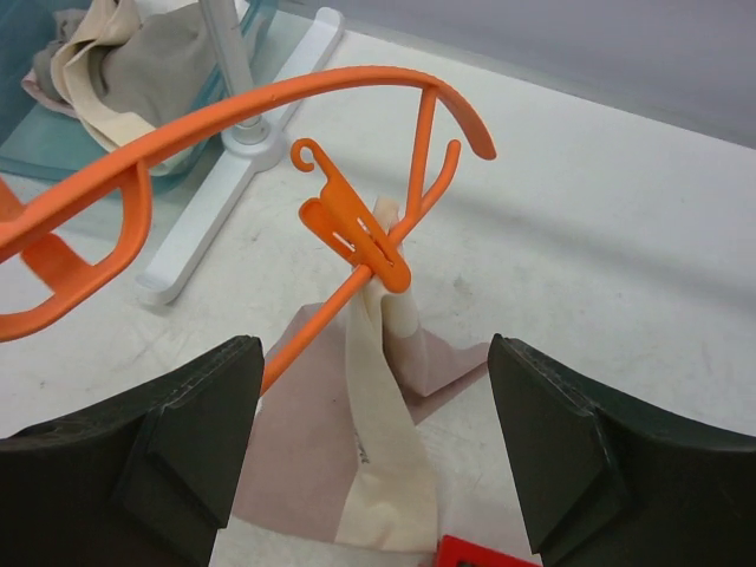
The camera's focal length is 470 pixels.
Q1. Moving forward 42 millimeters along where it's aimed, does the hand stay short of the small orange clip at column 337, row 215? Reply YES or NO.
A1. YES

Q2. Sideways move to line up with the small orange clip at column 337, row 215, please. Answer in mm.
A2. 13 millimeters to the left to line up with the small orange clip at column 337, row 215.

